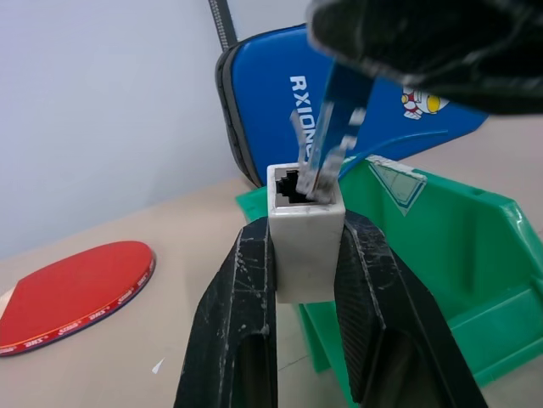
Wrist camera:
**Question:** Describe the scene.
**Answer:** A black two-fingered gripper holds a small white block with a square opening, while a blue and clear piece meets it from above. Behind it on a pale surface are a green plastic bin and a blue case with white lettering. A red table tennis paddle lies on the left.

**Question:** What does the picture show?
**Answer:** A gripper holds a white connector-like part in front of a green bin, a blue case and a red paddle.

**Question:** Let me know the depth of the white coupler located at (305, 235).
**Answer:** roughly 0.08 m

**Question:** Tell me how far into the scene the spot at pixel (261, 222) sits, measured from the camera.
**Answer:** roughly 0.08 m

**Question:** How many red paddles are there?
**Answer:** There is one red paddle.

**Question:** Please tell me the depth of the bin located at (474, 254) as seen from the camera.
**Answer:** roughly 0.19 m

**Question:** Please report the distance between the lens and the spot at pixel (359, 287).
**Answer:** roughly 0.06 m

